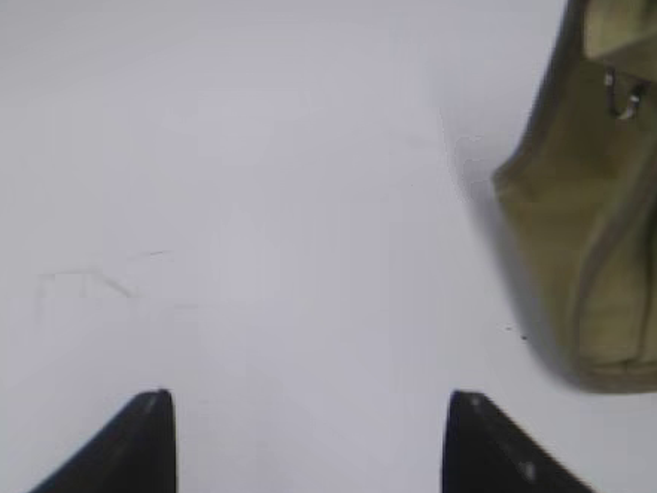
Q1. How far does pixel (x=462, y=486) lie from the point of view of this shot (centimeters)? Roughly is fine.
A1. Roughly 11cm

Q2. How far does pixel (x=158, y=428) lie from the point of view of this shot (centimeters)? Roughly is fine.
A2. Roughly 11cm

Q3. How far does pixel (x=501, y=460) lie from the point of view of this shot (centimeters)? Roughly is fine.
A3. Roughly 9cm

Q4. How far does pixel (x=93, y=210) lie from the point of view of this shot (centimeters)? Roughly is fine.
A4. Roughly 35cm

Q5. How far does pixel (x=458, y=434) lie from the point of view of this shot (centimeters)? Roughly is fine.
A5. Roughly 11cm

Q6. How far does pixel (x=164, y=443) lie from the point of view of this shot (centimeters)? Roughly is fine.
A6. Roughly 11cm

